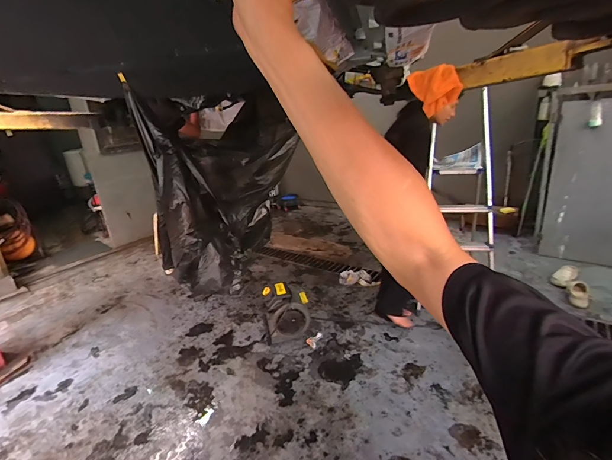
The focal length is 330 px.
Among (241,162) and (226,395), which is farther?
(226,395)

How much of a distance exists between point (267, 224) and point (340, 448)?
3.014ft

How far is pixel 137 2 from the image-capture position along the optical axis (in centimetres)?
160.8

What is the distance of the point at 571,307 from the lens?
181.0 cm

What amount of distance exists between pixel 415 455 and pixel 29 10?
2.364 m

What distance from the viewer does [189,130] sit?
2.453 metres

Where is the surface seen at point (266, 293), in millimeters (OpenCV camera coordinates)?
(-215, 344, 1798)

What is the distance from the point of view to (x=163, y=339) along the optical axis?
6.205 ft

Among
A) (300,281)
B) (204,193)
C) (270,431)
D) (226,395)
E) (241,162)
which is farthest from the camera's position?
(300,281)

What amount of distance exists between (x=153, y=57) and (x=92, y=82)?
376 mm

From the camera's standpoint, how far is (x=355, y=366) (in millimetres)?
1590

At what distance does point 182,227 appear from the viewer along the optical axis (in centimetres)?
96.3

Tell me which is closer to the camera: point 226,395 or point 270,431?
point 270,431

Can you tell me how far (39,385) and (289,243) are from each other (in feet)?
6.110

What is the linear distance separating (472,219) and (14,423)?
2.981 metres

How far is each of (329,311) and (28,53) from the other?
1985mm

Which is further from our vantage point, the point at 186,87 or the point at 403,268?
the point at 186,87

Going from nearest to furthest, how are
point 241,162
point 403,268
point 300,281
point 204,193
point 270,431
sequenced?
point 403,268 < point 204,193 < point 241,162 < point 270,431 < point 300,281

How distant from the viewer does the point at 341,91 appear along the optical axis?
31.4cm

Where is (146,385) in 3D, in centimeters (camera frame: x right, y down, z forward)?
(-76.5, 74.5, 158.2)

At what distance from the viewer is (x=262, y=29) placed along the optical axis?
286 millimetres

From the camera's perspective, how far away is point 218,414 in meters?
1.409

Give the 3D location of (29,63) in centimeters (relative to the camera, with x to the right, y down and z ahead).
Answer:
(-125.6, -75.4, 149.8)
